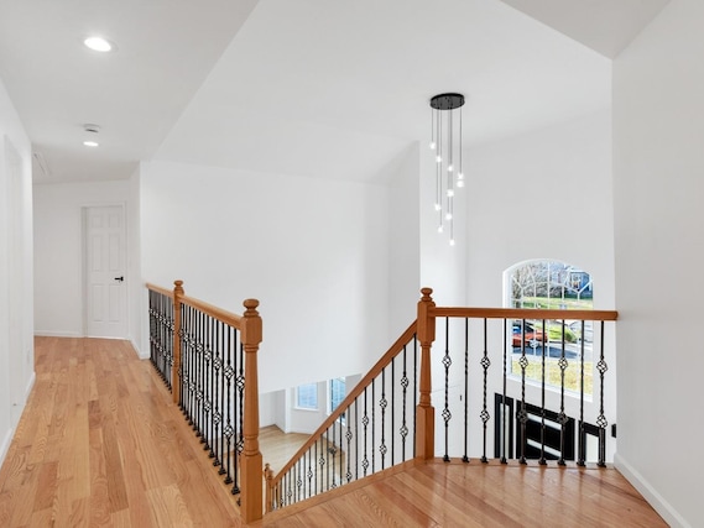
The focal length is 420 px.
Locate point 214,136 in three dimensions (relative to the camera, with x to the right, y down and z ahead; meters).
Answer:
(-1.62, -1.50, 4.90)

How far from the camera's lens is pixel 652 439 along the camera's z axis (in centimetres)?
208

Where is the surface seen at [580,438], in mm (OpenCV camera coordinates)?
(1308, 997, 2413)

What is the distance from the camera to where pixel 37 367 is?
454 cm

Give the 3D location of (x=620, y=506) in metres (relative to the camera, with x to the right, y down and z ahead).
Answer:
(1.32, 1.20, 2.08)

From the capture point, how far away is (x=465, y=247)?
6.20 meters

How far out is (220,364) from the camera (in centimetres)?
247

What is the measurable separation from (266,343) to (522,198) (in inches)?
155

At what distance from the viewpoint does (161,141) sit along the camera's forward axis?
4208mm

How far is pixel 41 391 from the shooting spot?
12.2ft

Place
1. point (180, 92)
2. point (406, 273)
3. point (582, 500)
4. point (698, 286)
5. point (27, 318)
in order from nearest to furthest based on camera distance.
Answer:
point (698, 286) → point (582, 500) → point (180, 92) → point (27, 318) → point (406, 273)

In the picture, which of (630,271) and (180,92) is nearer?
(630,271)

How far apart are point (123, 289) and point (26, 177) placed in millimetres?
2740

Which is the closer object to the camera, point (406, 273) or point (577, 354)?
point (577, 354)

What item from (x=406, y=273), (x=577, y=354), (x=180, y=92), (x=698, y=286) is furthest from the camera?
(x=406, y=273)

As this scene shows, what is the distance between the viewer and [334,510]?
209 centimetres

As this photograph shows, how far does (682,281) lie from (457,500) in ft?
4.86

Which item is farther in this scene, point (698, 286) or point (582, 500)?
point (582, 500)

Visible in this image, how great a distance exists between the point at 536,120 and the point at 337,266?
10.8 ft

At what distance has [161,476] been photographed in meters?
2.31

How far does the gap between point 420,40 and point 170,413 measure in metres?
3.39

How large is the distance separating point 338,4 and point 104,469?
3139 mm

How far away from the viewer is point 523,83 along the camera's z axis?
3.86m
